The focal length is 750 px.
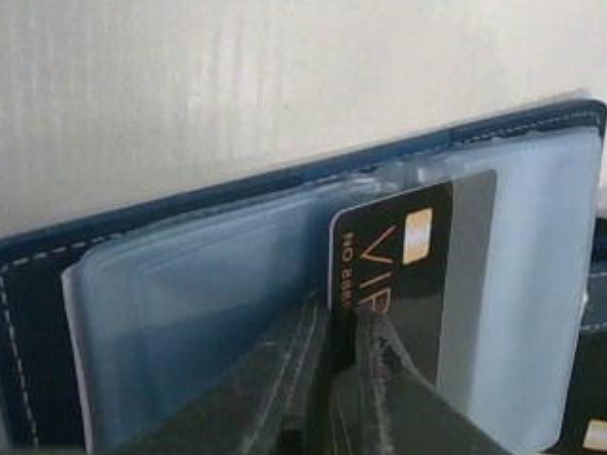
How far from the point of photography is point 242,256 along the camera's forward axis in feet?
0.440

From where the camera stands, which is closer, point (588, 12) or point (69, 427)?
point (69, 427)

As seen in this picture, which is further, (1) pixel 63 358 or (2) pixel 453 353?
(2) pixel 453 353

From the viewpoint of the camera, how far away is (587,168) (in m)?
0.183

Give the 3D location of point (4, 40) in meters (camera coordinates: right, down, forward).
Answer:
(-0.041, -0.026, 0.105)

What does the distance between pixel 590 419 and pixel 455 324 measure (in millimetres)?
88

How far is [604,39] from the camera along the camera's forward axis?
193 millimetres

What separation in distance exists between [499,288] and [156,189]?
0.090 m

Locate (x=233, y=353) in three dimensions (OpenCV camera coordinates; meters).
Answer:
(-0.013, 0.023, 0.140)

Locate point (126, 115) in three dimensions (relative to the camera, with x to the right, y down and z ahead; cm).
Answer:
(-2.8, -1.8, 12.0)

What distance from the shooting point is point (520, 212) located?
0.570ft

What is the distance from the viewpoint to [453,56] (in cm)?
16.0

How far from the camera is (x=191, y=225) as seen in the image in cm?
12.8

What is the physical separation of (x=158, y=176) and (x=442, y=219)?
0.062m

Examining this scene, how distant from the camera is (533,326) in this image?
7.55 inches

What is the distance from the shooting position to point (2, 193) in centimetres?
11.3

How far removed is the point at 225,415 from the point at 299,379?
2.4 centimetres

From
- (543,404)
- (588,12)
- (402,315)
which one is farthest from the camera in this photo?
(543,404)

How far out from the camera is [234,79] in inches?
5.09

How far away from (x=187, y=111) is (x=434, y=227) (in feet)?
0.194

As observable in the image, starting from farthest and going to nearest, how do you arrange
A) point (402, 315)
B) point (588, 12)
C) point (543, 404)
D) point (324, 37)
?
point (543, 404), point (588, 12), point (402, 315), point (324, 37)

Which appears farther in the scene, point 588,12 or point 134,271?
point 588,12

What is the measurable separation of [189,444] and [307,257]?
0.219 feet
